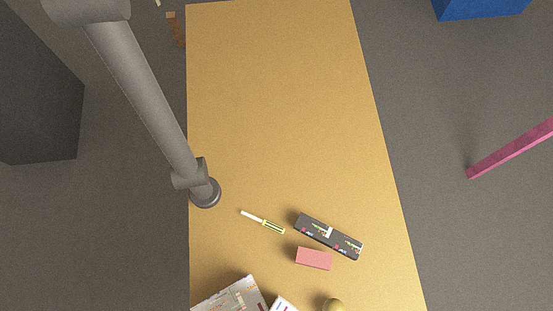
**From where the camera sits, does the surface at <182, 291> lie nearer than the box near <328, 236>? Yes or no?**
No

**what is distance between the screwdriver near <266, 223> and the block near <313, 258>**
158 millimeters

**I want to know how far the screwdriver near <266, 223> is from the camera.**
911 millimeters

